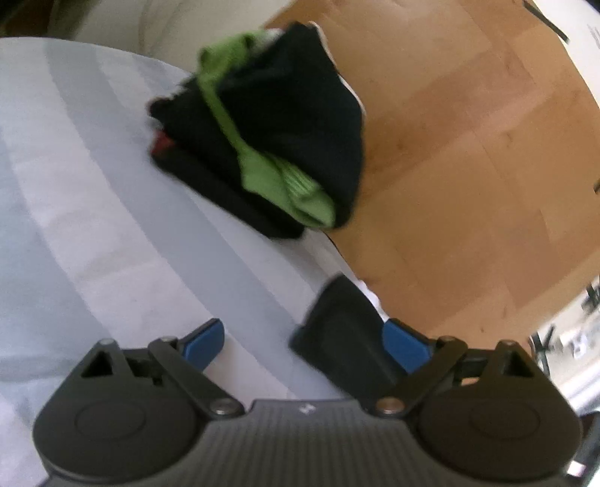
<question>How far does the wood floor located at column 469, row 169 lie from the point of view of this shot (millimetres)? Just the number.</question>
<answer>354</answer>
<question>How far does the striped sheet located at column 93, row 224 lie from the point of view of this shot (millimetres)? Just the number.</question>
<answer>116</answer>
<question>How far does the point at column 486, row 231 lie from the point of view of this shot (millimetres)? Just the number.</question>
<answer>386</answer>
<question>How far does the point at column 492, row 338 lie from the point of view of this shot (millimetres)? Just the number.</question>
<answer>458</answer>
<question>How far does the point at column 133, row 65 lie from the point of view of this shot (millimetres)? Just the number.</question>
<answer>212</answer>
